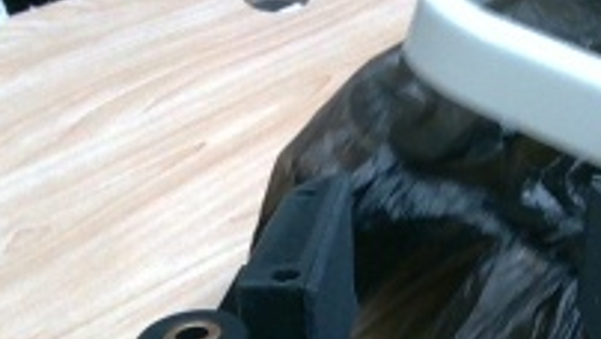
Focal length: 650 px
So which is further, the surface at (415,165) or the surface at (108,7)?
The surface at (108,7).
Of the two, the surface at (245,66) and the surface at (31,263), which is closest to the camera?
The surface at (31,263).
What depth would a depth sensor at the camera report for the surface at (355,117), in cm?
16.8cm.
What's the distance to the surface at (400,295) from the camera position, in cm?
15.0cm.
Let me know the depth of the surface at (447,304). In cm, please.
14.0cm.
